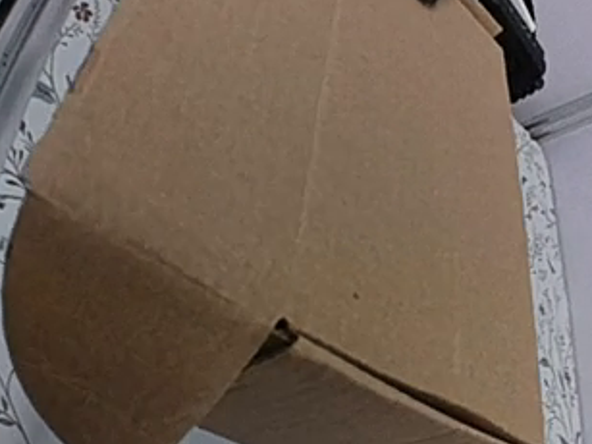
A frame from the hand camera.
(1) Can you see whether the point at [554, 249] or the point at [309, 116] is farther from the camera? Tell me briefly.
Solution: The point at [554, 249] is further away.
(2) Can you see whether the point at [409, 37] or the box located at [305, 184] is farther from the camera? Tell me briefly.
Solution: The point at [409, 37] is further away.
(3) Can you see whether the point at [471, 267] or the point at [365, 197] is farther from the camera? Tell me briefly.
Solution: The point at [471, 267] is further away.
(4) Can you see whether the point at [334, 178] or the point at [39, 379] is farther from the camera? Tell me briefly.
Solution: The point at [334, 178] is further away.
